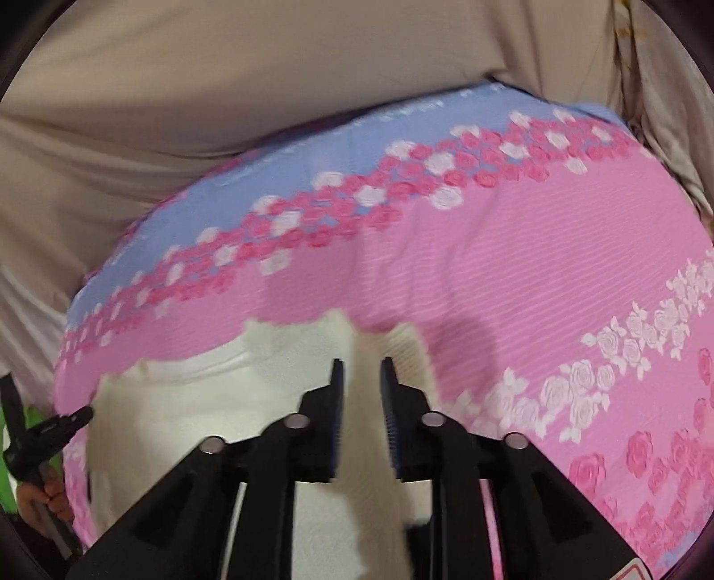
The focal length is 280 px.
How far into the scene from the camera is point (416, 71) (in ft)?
1.006

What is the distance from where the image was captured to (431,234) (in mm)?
244

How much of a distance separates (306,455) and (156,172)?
2.090 ft

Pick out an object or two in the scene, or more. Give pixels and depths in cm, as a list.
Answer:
- beige sheet [222,89]: 27.8 cm
- garment [214,401]: 20.8 cm

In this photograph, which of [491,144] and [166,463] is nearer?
[166,463]

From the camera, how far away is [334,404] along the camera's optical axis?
90 millimetres

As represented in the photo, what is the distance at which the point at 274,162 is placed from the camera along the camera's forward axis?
1.310ft

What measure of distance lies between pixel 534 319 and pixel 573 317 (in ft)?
0.117

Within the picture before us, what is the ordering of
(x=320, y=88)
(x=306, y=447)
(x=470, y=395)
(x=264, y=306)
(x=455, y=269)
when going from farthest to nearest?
(x=320, y=88) → (x=264, y=306) → (x=455, y=269) → (x=470, y=395) → (x=306, y=447)

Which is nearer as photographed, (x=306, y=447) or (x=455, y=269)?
(x=306, y=447)

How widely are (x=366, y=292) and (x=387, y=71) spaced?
1.125 feet

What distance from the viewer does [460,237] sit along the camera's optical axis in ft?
0.769

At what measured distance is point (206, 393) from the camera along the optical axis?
21.5 centimetres

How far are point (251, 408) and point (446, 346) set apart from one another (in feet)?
0.520

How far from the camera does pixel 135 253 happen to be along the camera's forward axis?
16.99 inches

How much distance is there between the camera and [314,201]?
31.5 centimetres

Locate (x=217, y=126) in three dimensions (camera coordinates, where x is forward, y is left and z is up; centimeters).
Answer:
(35.9, 24.6, 29.5)

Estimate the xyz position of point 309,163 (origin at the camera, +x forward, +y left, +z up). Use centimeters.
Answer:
(35.9, 7.4, 19.5)
